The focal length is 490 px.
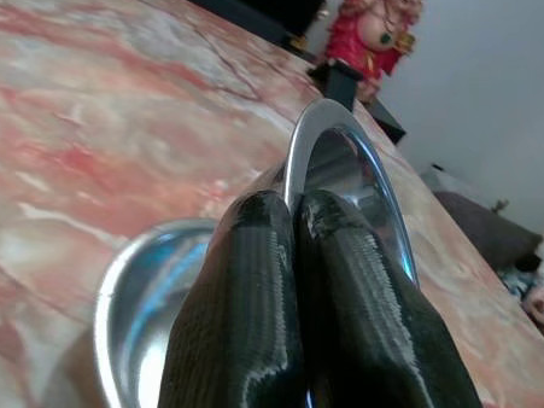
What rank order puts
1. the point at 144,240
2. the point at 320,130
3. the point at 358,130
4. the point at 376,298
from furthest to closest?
the point at 144,240
the point at 358,130
the point at 320,130
the point at 376,298

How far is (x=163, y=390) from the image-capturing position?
0.06 meters

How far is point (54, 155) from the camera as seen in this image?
32.9 cm

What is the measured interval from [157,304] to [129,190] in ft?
0.40

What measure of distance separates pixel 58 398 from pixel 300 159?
6.63 inches

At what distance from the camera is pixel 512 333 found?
52.9 centimetres

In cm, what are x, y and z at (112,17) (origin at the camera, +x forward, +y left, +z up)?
(58.4, 19.7, 23.1)

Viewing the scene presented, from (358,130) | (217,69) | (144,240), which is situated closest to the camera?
(358,130)

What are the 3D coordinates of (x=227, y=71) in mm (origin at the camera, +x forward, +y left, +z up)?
(650, 60, 179)

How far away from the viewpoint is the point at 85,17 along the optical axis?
0.54 meters

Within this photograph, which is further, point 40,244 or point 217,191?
point 217,191

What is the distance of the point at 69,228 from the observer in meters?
0.29

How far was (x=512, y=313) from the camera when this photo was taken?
22.54 inches

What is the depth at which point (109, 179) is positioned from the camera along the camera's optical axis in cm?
34.1

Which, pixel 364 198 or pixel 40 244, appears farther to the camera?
pixel 40 244

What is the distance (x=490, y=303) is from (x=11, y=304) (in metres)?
0.49

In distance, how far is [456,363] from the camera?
64mm

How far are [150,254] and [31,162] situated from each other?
12.4 cm

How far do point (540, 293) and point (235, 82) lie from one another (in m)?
1.07

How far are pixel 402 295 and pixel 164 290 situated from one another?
204 mm

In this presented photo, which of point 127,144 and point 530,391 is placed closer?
point 127,144

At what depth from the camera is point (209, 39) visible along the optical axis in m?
0.73

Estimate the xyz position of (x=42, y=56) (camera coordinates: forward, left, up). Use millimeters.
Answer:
(421, 205, 132)
